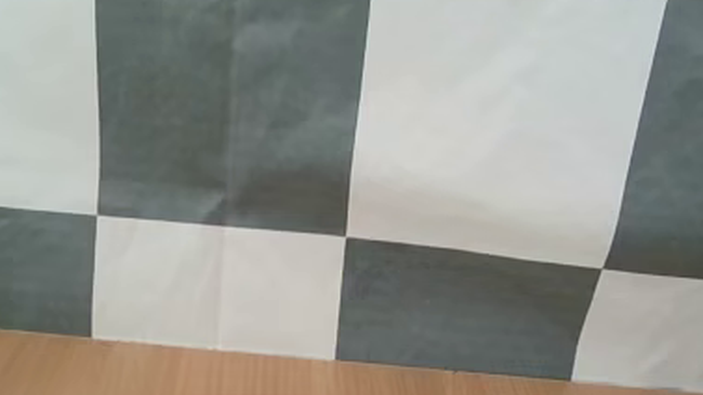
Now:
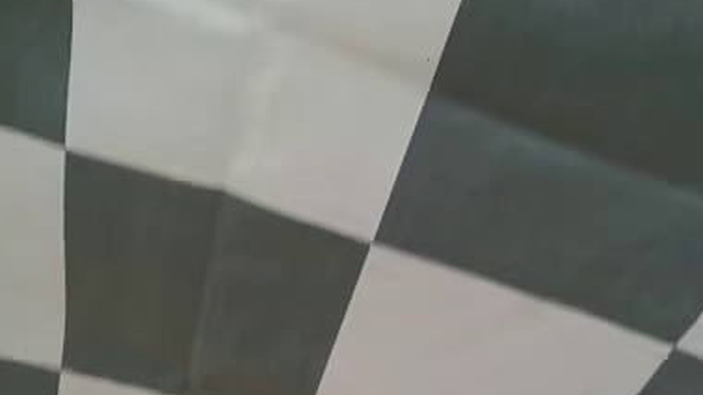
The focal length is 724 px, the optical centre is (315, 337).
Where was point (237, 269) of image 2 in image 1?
[258, 35]
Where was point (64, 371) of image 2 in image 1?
[100, 217]
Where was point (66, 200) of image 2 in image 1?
out of view
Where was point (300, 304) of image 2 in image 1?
[321, 58]
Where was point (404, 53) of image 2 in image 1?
out of view
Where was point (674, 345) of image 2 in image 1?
out of view
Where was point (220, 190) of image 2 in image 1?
out of view
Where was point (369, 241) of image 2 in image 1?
out of view
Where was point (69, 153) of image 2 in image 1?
out of view
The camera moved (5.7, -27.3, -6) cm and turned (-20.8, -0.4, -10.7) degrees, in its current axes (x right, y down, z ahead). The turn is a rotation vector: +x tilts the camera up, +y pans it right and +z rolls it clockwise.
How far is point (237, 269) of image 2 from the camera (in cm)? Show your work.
In image 1: (258, 35)
Lens distortion: small
Corrected for the turn = (258, 35) rotated by (20.8, 0.4, 10.7) degrees = (350, -354)
Parallax in y = -354 - 269 = -623 px
Pixels from centre = -354 - 337 = -691 px
Depth = (focal length × move down - pixels from centre × move ahead) / parallax = (724 × (-27.3) - (-691) × (-6)) / (-623) = (-19765.2 - 4146) / (-623) = -23911.2 / (-623) = 38.4 cm
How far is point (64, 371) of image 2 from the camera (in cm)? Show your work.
In image 1: (100, 217)
Lens distortion: small
Corrected for the turn = (100, 217) rotated by (20.8, 0.4, 10.7) degrees = (130, -129)
Parallax in y = -129 - 371 = -500 px
Pixels from centre = -129 - 337 = -466 px
Depth = (focal length × move down - pixels from centre × move ahead) / parallax = (724 × (-27.3) - (-466) × (-6)) / (-500) = (-19765.2 - 2796) / (-500) = -22561.2 / (-500) = 45.1 cm
